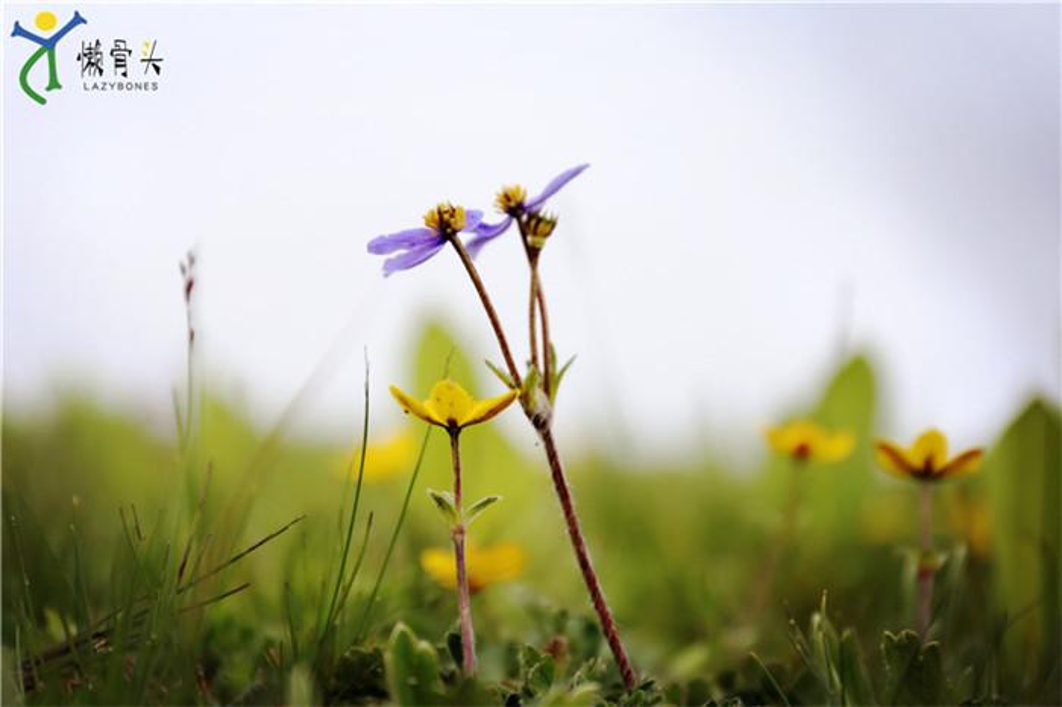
How long is the purple flower at (x=518, y=208) from one end to the other? Roughly is fine.
~1 in

Work out how far the flower stem at (x=557, y=484) is from the yellow flower at (x=452, y=405). Roughly is fine.
~1 in

which is bigger between the yellow flower at (x=452, y=405) and the flower stem at (x=557, y=484)
The flower stem

What is the length of the green stem at (x=461, y=571) at its widest or tallest, whichever is longer? Roughly is fine.
~2 in

As seen in the photo, which lies farther from the camera: the green stem at (x=461, y=571) or the green leaf at (x=1027, y=534)?
The green leaf

Find the distance between the yellow flower at (x=452, y=405) and the camera. Roughly is fine.
~12 in

